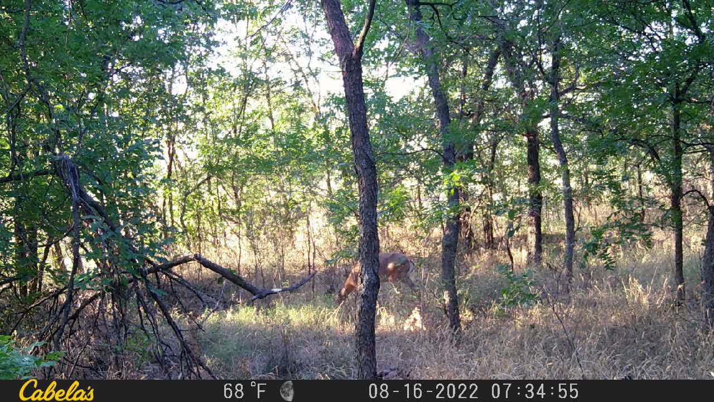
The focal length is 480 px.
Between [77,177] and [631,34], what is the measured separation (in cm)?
689

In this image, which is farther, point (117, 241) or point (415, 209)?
point (415, 209)

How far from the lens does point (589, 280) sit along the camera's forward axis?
8.12 meters

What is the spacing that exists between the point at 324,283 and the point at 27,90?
7.75 metres

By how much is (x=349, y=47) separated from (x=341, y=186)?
4914 mm

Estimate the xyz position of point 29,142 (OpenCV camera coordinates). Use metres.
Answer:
(-3.13, -0.56, 4.62)

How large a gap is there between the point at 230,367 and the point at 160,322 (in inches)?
74.4

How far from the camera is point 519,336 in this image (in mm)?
6242

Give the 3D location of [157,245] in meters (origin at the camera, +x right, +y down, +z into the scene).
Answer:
(-1.66, 0.37, 4.00)

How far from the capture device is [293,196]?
34.9 feet

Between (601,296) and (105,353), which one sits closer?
(105,353)

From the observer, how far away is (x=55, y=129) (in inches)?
142

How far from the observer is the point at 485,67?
949 cm

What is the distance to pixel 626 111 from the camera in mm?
5301

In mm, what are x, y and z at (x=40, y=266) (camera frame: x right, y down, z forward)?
(-3452, 710, 5273)

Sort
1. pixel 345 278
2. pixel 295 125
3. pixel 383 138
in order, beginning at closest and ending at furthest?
pixel 383 138 → pixel 295 125 → pixel 345 278

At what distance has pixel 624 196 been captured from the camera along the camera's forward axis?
6.18m

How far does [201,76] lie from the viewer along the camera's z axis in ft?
32.7

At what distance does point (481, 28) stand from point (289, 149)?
409cm

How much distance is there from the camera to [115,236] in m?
3.51

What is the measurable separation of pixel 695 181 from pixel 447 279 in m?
5.61

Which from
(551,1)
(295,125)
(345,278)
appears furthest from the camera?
(345,278)

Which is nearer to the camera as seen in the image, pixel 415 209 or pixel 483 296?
pixel 415 209
